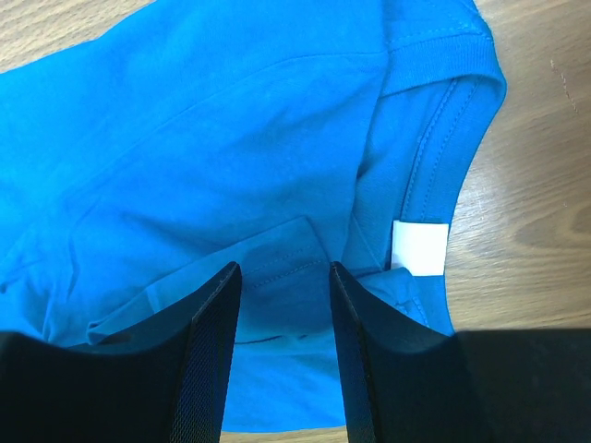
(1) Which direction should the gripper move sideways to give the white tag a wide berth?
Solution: left
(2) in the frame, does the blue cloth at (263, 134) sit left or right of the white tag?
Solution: left
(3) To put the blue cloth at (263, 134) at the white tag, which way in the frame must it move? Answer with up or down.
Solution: down
